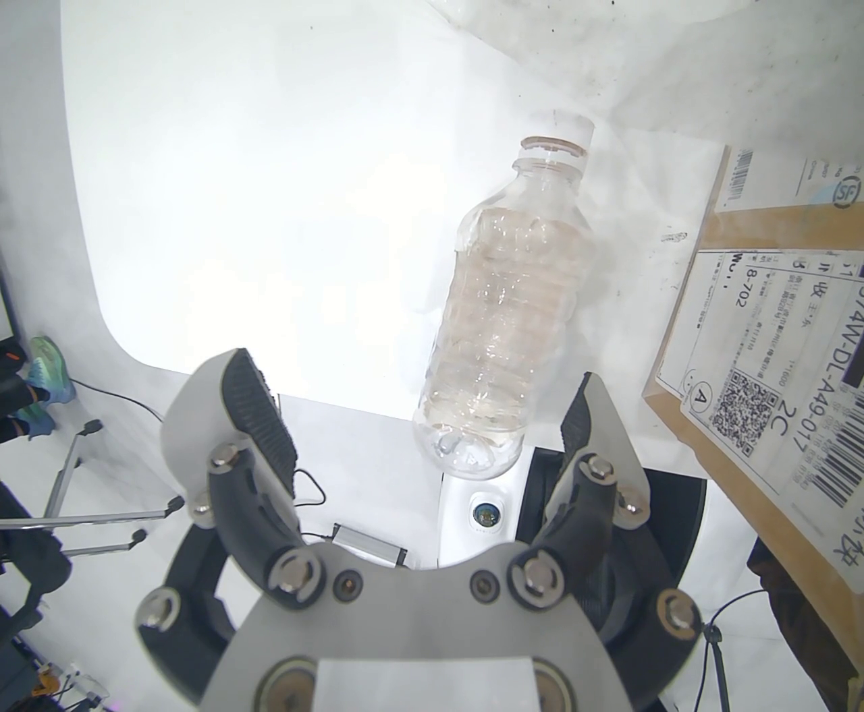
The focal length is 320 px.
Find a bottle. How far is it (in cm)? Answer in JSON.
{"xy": [526, 245], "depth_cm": 13.8}
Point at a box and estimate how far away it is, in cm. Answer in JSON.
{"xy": [757, 377], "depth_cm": 11.5}
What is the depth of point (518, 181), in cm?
14.6
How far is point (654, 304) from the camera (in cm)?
18.5
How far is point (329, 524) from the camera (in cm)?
119.2
